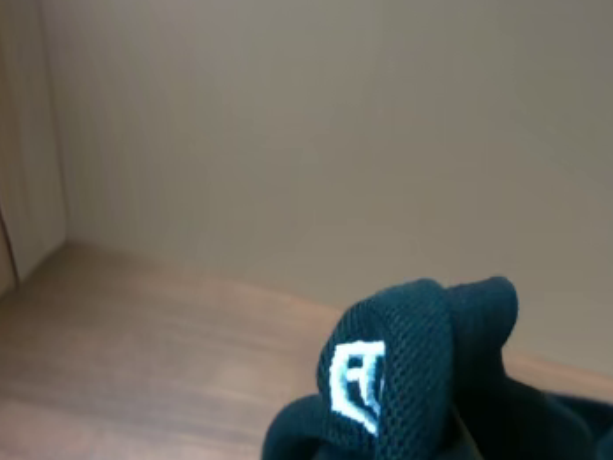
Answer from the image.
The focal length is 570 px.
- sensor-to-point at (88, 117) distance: 81.3 centimetres
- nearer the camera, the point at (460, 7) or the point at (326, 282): the point at (460, 7)
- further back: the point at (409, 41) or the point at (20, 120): the point at (20, 120)
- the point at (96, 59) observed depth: 75.5 centimetres
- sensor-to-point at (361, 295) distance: 86.4 centimetres
